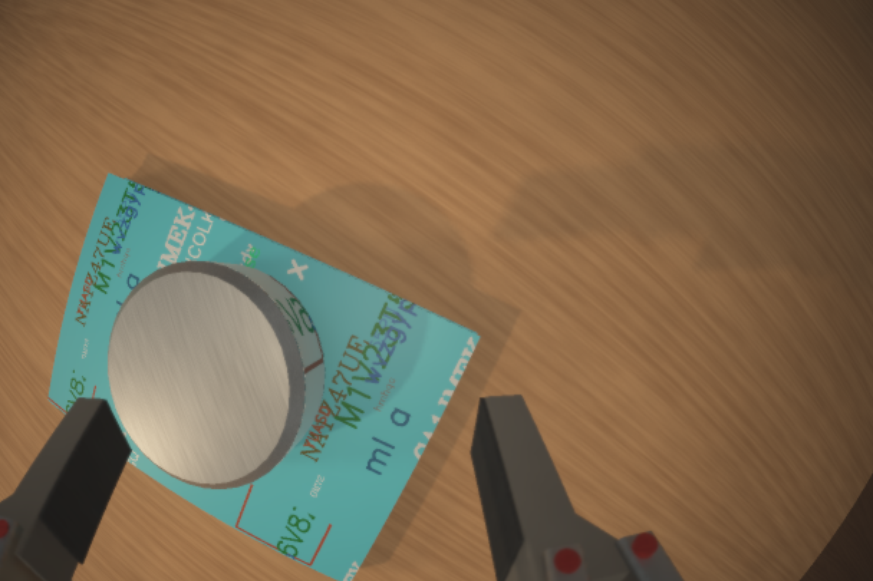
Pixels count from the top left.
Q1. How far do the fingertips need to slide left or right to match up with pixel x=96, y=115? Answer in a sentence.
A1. It comes to 13.3 centimeters left.

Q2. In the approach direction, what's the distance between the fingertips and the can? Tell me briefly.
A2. 4.1 centimeters from the fingertips.

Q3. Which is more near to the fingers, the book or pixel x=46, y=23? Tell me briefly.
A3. Nearer: the book

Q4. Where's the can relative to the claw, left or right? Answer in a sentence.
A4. It's left for the can.

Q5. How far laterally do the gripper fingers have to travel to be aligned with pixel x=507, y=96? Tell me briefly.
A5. About 8.0 centimeters right.

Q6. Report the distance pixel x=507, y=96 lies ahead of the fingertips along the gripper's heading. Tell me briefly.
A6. Estimated 12.2 centimeters.

